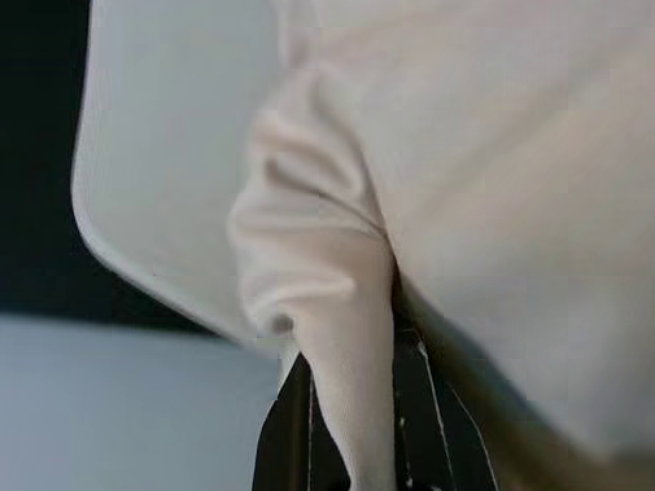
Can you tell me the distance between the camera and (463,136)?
0.084m

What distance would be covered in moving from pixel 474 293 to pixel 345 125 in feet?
0.136

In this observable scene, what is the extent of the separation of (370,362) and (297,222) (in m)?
0.038

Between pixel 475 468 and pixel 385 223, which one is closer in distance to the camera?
pixel 475 468

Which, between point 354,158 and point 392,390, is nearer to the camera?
point 392,390

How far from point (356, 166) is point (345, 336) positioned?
0.036 metres

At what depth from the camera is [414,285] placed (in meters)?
0.091

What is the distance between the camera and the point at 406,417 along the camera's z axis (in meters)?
0.072

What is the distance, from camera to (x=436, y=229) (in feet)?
0.285

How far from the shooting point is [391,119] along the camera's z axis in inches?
3.76

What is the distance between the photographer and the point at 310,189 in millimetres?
106

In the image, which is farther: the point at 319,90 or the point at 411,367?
the point at 319,90

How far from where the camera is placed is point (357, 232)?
96mm

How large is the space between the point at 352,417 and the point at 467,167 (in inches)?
1.66

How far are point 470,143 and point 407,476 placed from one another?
0.050 m

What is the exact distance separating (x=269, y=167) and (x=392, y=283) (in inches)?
1.57

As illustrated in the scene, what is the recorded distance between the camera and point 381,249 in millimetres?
91

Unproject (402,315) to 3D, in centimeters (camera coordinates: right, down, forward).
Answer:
(1.3, 1.2, 9.1)

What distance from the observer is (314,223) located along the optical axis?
0.101 m

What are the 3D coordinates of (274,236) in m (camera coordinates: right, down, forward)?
(-0.011, -0.002, 0.104)

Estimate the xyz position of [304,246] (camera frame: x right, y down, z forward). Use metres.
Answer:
(-0.004, 0.000, 0.098)
